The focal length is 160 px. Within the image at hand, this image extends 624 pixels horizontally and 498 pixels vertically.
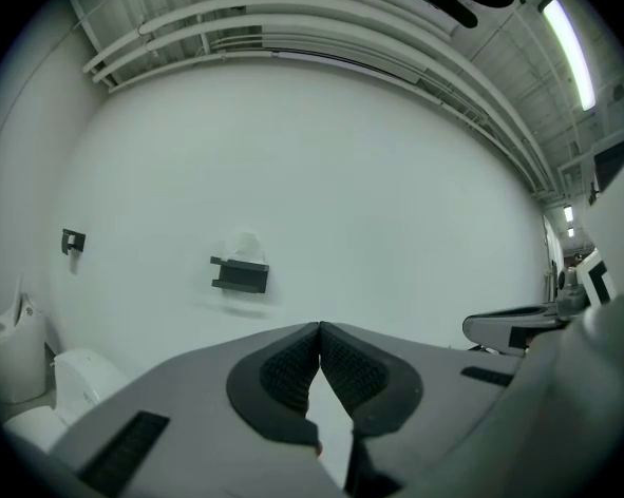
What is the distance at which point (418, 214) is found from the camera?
0.66 meters

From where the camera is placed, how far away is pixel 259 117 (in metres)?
0.63

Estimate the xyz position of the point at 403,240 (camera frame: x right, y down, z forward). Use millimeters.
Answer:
(395, -38, 625)

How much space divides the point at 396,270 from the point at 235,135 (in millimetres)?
929

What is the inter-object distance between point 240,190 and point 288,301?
0.45 m

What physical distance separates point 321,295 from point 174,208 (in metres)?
0.68

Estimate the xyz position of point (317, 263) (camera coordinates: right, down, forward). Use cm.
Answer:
(1.8, 5.1, 56.3)

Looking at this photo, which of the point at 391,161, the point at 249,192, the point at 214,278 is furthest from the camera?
the point at 391,161

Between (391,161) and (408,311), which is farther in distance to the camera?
(391,161)

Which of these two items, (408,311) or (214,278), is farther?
(408,311)

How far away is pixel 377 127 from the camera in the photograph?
72.1cm

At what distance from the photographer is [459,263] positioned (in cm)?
65.7

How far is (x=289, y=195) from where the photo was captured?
58.9 cm

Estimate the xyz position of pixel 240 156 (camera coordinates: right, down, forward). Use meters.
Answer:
(-0.307, -0.391, 0.589)

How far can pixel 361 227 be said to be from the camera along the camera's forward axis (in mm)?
607

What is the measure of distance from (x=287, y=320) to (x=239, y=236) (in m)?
0.32

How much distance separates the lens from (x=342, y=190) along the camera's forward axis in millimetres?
621

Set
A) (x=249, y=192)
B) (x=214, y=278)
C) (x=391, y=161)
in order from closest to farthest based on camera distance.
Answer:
1. (x=214, y=278)
2. (x=249, y=192)
3. (x=391, y=161)

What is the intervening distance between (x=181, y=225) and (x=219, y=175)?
0.25m

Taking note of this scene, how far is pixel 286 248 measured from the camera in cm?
55.7

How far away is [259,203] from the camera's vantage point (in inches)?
22.39

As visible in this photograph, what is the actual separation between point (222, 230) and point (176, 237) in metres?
0.20
